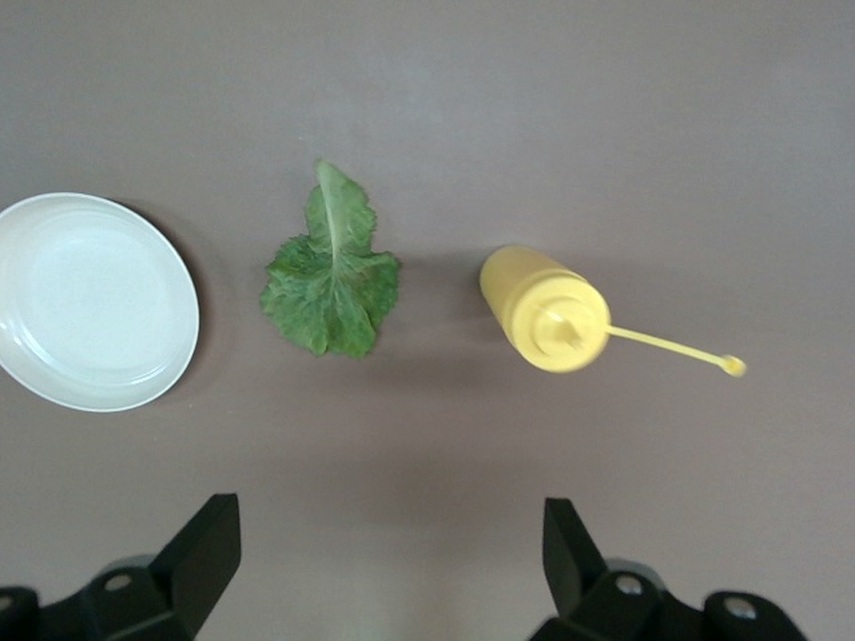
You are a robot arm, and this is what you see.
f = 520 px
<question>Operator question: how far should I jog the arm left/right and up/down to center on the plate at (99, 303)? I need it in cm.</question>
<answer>left: 29.0 centimeters, then up: 4.1 centimeters</answer>
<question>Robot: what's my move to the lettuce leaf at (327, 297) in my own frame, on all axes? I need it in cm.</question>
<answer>left: 7.8 centimeters, then up: 4.8 centimeters, then forward: 30.5 centimeters</answer>
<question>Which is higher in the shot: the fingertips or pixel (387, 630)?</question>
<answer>the fingertips</answer>
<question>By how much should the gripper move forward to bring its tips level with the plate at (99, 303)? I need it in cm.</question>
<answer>31.7 centimeters</answer>
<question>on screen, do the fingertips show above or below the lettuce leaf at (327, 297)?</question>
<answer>below</answer>
